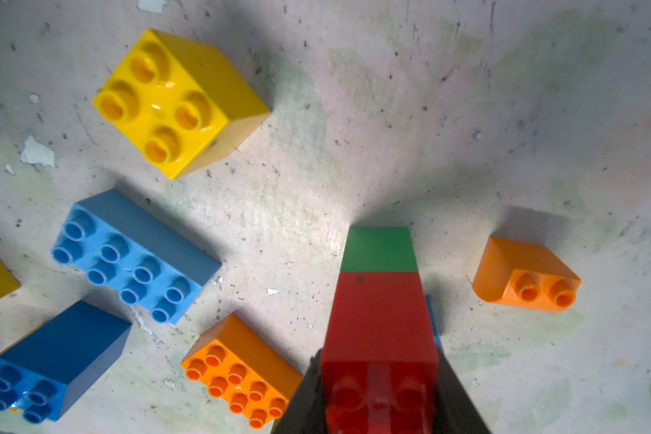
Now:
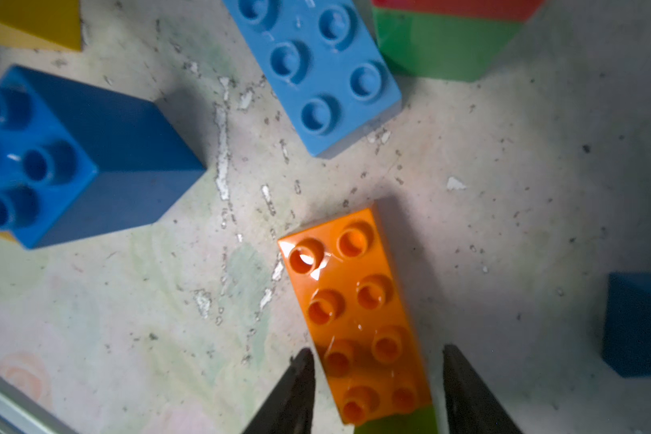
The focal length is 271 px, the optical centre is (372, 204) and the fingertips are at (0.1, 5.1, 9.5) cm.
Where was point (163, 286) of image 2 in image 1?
[143, 383]
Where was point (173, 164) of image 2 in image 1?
[110, 335]
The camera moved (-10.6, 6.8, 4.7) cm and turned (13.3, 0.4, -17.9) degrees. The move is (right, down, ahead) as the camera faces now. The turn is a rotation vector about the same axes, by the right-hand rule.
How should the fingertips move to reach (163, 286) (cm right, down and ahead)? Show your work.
In image 1: (143, 383)
Lens distortion: small
Without the rotation = (143, 383) rotated by (-13.3, -0.4, 17.9) degrees = (37, 389)
Parallax in x = 37 - 163 = -126 px
Pixels from centre = 37 - 372 = -335 px
Depth = (focal length · move right - pixels from centre · move ahead) / parallax = (271 · (-10.6) - (-335) · 4.7) / (-126) = (-2872.6 - (-1574.5)) / (-126) = -1298.1 / (-126) = 10.3 cm
Right of the camera ≈ -8.0 cm
Down from the camera ≈ 2.9 cm
Offset = (right, down, depth) - fingertips = (-8.0, 2.9, 10.3) - (0.1, 5.1, 9.5) = (-8.1, -2.2, 0.8) cm
Between the fingers? no
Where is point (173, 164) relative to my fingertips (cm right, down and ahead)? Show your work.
In image 1: (110, 335)
Lens distortion: small, but non-square pixels can throw off triangulation
Depth ≈ 9.0 cm
Right of the camera = (x - centre x) · depth / focal length = (173 - 372) · 9.0 / 271 = -6.6 cm
Down from the camera = (y - centre y) · depth / focal length = (164 - 204) · 9.0 / 271 = -1.3 cm
Offset = (right, down, depth) - fingertips = (-6.6, -1.3, 9.0) - (0.1, 5.1, 9.5) = (-6.7, -6.4, -0.5) cm
Between the fingers? no
